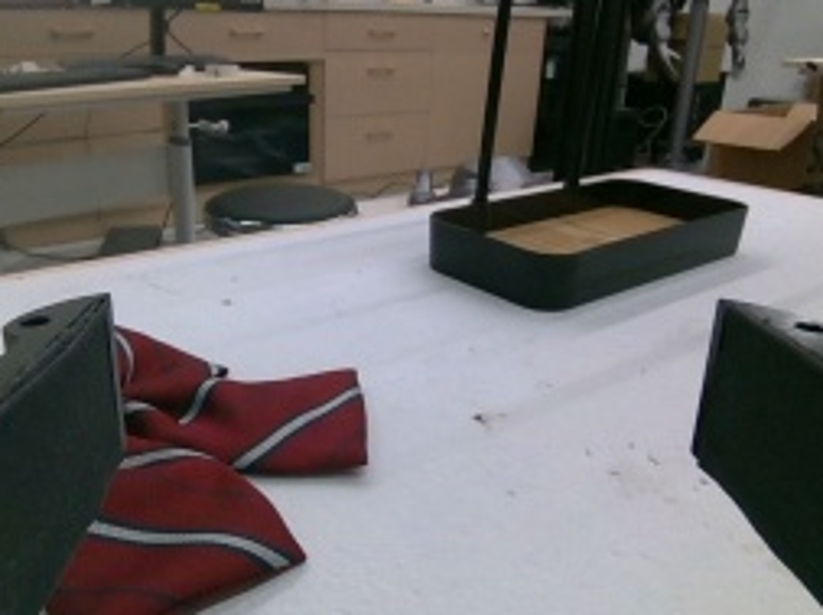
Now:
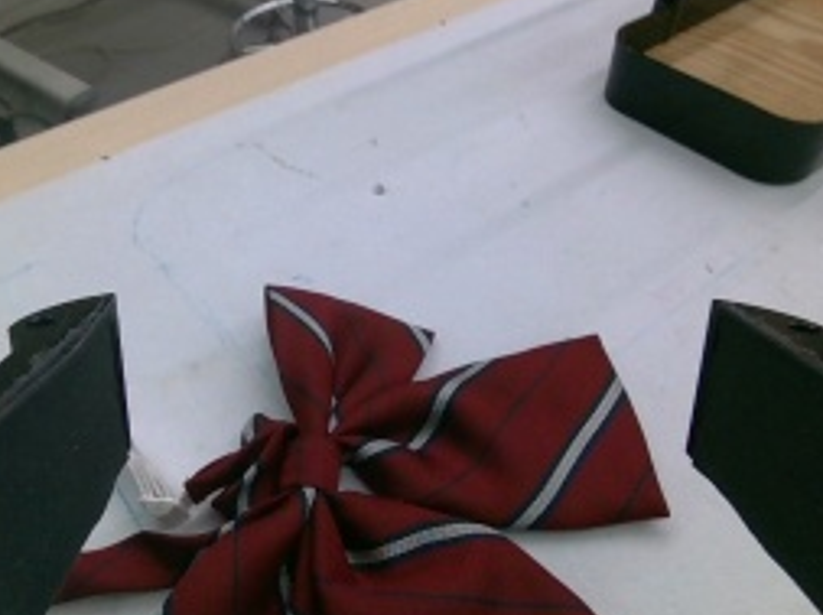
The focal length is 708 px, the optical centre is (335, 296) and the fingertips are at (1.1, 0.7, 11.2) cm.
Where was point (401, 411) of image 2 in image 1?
[174, 395]
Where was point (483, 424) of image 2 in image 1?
[228, 403]
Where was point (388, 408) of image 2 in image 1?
[162, 391]
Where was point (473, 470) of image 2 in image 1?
[212, 428]
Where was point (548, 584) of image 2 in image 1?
[237, 483]
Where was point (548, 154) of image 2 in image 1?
[369, 290]
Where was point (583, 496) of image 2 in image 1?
[298, 448]
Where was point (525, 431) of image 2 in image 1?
[263, 407]
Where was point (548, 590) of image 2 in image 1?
[234, 486]
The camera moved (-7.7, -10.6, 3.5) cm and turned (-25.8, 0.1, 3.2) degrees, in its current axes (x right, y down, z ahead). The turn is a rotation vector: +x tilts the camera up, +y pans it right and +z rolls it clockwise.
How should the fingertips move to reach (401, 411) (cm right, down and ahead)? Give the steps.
Match in image 1: (174, 395)
Lens distortion: small
Corrected for the turn = (174, 395) rotated by (25.8, -0.1, -3.2) degrees = (163, 78)
Parallax in y = 78 - 411 = -333 px
Pixels from centre = 78 - 296 = -218 px
Depth = (focal length * move down - pixels from centre * move ahead) / parallax = (708 * (-10.6) - (-218) * 3.5) / (-333) = (-7504.8 - (-763)) / (-333) = -6741.8 / (-333) = 20.2 cm
Right of the camera = (x - centre x) * depth / focal length = (401 - 335) * 20.2 / 708 = 1.9 cm
Down from the camera = (y - centre y) * depth / focal length = (411 - 296) * 20.2 / 708 = 3.3 cm
Offset = (right, down, depth) - fingertips = (1.9, 3.3, 20.2) - (1.1, 0.7, 11.2) = (0.8, 2.6, 9.0) cm
Between the fingers? no
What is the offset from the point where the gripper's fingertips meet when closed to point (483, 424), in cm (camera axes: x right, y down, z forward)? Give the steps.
Match in image 1: (228, 403)
Lens distortion: small
Corrected for the turn = (228, 403) rotated by (25.8, -0.1, -3.2) degrees = (220, 83)
Parallax in y = 83 - 424 = -341 px
Pixels from centre = 83 - 296 = -213 px
Depth = (focal length * move down - pixels from centre * move ahead) / parallax = (708 * (-10.6) - (-213) * 3.5) / (-341) = (-7504.8 - (-745.5)) / (-341) = -6759.3 / (-341) = 19.8 cm
Right of the camera = (x - centre x) * depth / focal length = (483 - 335) * 19.8 / 708 = 4.1 cm
Down from the camera = (y - centre y) * depth / focal length = (424 - 296) * 19.8 / 708 = 3.6 cm
Offset = (right, down, depth) - fingertips = (4.1, 3.6, 19.8) - (1.1, 0.7, 11.2) = (3.0, 2.9, 8.6) cm
Between the fingers? no
